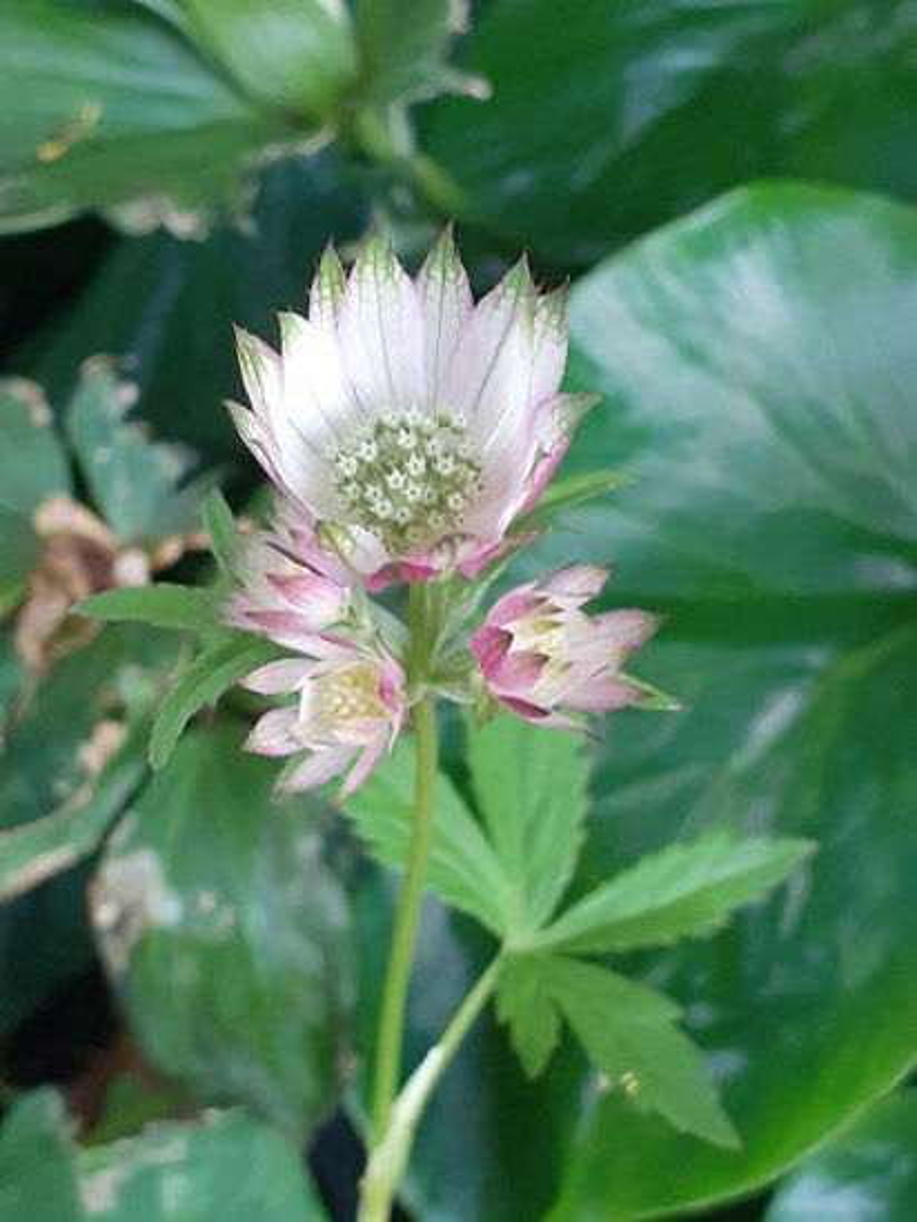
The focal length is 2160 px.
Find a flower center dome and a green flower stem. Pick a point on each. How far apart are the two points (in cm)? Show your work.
Flower center dome: pixel (408, 479), depth: about 17.3 cm
Green flower stem: pixel (408, 887), depth: about 18.6 cm
Difference across the image: about 3.4 cm
Depth difference = 18.6 - 17.3 = 1.3 cm
Total distance = sqrt(difference across the image^2 + depth difference^2) = sqrt(3.4^2 + 1.3^2) = 3.6 cm
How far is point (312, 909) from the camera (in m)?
0.257
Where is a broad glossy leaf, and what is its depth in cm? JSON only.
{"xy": [230, 933], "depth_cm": 25.5}
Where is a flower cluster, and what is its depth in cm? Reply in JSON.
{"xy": [412, 501], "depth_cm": 17.5}
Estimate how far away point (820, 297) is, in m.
0.240
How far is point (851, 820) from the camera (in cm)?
23.0
